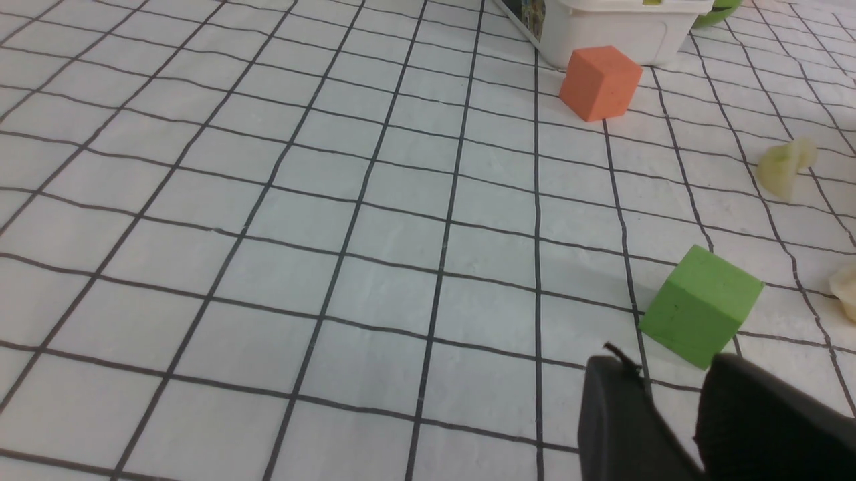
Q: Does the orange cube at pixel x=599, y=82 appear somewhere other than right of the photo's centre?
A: no
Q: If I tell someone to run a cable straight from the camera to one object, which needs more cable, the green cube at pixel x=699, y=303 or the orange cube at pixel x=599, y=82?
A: the orange cube
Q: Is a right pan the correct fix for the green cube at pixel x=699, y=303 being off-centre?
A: yes
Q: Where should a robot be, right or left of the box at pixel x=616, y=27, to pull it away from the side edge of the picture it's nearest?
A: left
